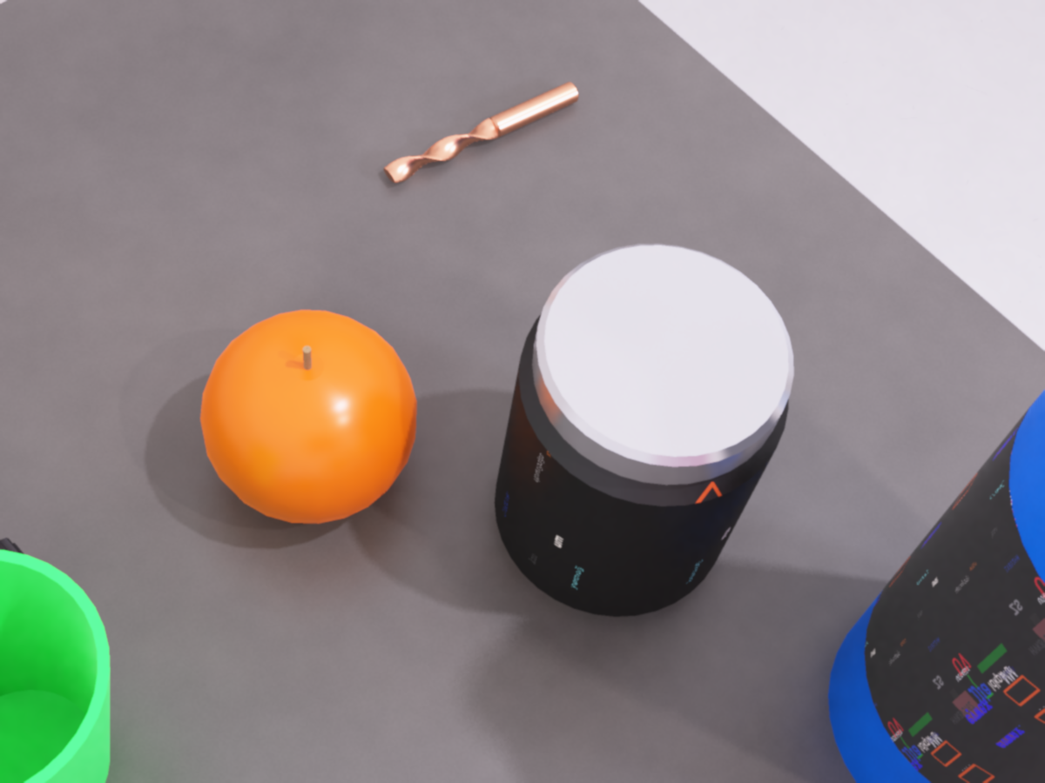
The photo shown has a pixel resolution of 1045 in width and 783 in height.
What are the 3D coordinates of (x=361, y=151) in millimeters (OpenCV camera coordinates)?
(-62, -92, 578)

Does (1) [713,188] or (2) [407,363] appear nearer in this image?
(2) [407,363]

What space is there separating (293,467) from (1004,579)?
0.682ft

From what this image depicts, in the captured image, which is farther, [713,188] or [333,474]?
[713,188]

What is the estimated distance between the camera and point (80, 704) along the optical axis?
454mm

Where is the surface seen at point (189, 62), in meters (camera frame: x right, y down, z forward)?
(-0.131, -0.130, 0.592)

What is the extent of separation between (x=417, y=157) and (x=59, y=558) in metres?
0.198

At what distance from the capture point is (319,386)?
45.4cm

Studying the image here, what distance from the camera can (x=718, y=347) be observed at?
0.419m

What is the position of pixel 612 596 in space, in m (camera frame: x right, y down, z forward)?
(0.028, 0.064, 0.473)

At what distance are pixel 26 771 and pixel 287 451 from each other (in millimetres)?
122

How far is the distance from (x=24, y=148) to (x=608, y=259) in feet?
0.837

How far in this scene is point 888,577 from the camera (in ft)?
1.677

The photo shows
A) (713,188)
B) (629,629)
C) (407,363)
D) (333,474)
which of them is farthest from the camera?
(713,188)

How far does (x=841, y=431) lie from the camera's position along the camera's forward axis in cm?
53.8

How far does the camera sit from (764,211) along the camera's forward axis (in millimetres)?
584

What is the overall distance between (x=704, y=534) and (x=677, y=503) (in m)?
0.031

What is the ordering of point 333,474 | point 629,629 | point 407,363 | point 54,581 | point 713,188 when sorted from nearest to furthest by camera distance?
point 54,581
point 333,474
point 629,629
point 407,363
point 713,188

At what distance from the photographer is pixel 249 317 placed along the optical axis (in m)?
0.537

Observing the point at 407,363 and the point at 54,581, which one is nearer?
the point at 54,581

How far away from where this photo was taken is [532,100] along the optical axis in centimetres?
58.9

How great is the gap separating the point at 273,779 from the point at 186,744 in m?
0.029

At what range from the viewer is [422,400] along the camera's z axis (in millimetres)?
527
